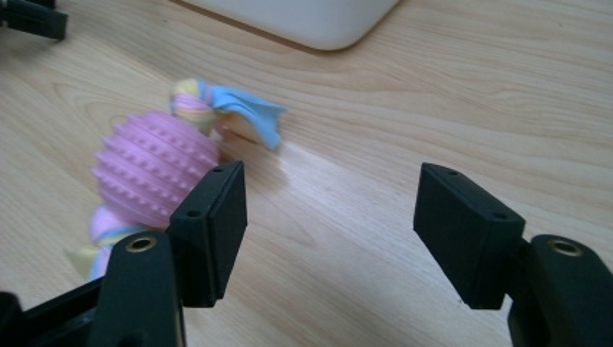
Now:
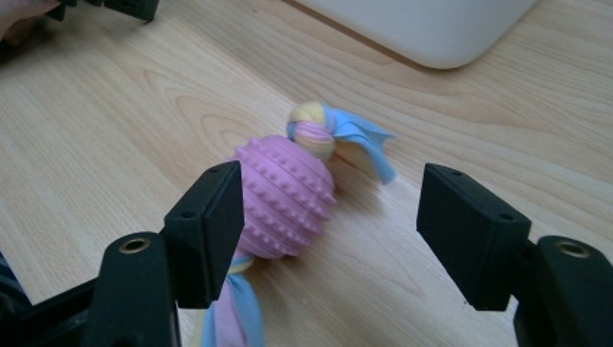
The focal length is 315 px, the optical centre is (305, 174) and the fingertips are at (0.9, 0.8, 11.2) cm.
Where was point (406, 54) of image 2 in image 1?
[298, 39]
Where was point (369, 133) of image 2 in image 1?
[253, 105]
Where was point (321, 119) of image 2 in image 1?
[195, 91]
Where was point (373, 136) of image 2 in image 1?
[259, 108]
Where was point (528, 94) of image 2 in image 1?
[409, 63]
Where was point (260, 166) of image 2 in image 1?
[138, 139]
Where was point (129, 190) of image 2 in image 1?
[33, 193]
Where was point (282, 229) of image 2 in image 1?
[166, 194]
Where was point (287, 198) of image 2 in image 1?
[167, 166]
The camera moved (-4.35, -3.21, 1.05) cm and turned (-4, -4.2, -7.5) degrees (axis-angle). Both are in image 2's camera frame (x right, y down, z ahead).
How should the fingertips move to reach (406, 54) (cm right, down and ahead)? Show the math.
Same point in image 1: (298, 39)
Lens distortion: small
Corrected for the turn = (298, 39) rotated by (4, 4.2, 7.5) degrees = (341, 13)
Parallax in x = 341 - 406 = -65 px
Pixels from centre = 341 - 305 = 36 px
Depth = (focal length * move right - pixels from centre * move ahead) / parallax = (315 * (-4.35) - 36 * 1.05) / (-65) = (-1370.25 - 37.8) / (-65) = -1408.05 / (-65) = 21.7 cm
Right of the camera = (x - centre x) * depth / focal length = (406 - 305) * 21.7 / 315 = 7.0 cm
Down from the camera = (y - centre y) * depth / focal length = (54 - 174) * 21.7 / 315 = -8.3 cm
Offset = (right, down, depth) - fingertips = (7.0, -8.3, 21.7) - (0.9, 0.8, 11.2) = (6.1, -9.1, 10.5) cm
Between the fingers? no
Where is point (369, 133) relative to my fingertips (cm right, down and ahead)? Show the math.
Same point in image 1: (253, 105)
Lens distortion: small
Corrected for the turn = (253, 105) rotated by (4, 4.2, 7.5) degrees = (287, 77)
Parallax in x = 287 - 369 = -82 px
Pixels from centre = 287 - 305 = -18 px
Depth = (focal length * move right - pixels from centre * move ahead) / parallax = (315 * (-4.35) - (-18) * 1.05) / (-82) = (-1370.25 - (-18.9)) / (-82) = -1351.35 / (-82) = 16.5 cm
Right of the camera = (x - centre x) * depth / focal length = (369 - 305) * 16.5 / 315 = 3.4 cm
Down from the camera = (y - centre y) * depth / focal length = (133 - 174) * 16.5 / 315 = -2.1 cm
Offset = (right, down, depth) - fingertips = (3.4, -2.1, 16.5) - (0.9, 0.8, 11.2) = (2.5, -2.9, 5.3) cm
Between the fingers? no
